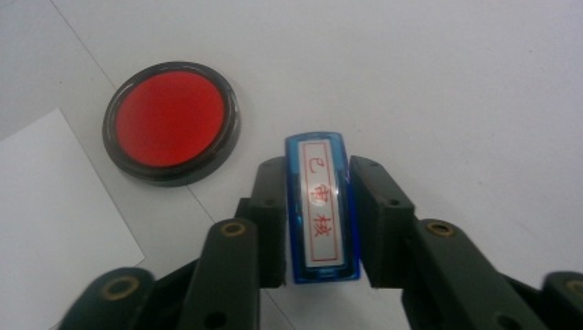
Taking the paper seen at column 68, row 242 as the reference point, is the blue translucent plastic stamp to the right or to the left in the picture? Format: JSON
Answer:
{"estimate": "right"}
Which horizontal direction does the white label take toward the paper seen at column 68, row 242 in this image, right or left? Format: JSON
Answer:
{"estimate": "left"}
The blue translucent plastic stamp stays put; to reach it, must the paper seen at column 68, row 242 move farther from the camera or closer to it? Format: JSON
Answer:
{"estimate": "closer"}
would the white label travel farther from the camera or closer to it on its way to the paper seen at column 68, row 242? Format: JSON
Answer:
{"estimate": "farther"}
